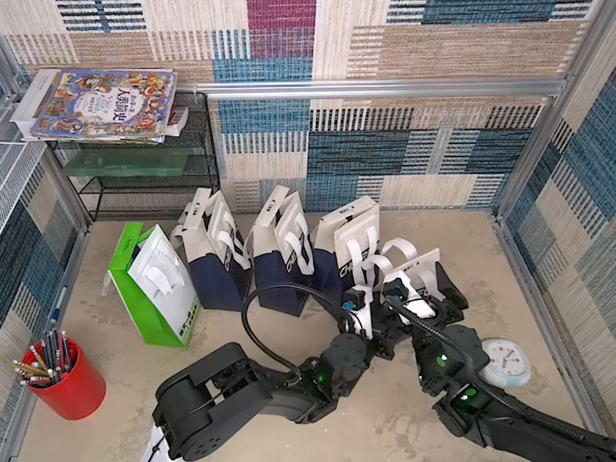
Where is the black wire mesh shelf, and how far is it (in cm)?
(111, 180), 115.9 cm
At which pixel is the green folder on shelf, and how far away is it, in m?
(108, 161), 1.003 m
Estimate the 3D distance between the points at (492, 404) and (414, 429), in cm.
29.3
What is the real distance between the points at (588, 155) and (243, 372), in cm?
86.9
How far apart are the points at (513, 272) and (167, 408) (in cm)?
95.5
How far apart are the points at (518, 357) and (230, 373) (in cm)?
67.2
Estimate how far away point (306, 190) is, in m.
1.217
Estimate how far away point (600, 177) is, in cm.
89.6
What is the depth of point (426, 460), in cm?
82.4
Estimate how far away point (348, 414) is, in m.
0.882
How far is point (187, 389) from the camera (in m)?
0.544
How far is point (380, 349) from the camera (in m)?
0.791
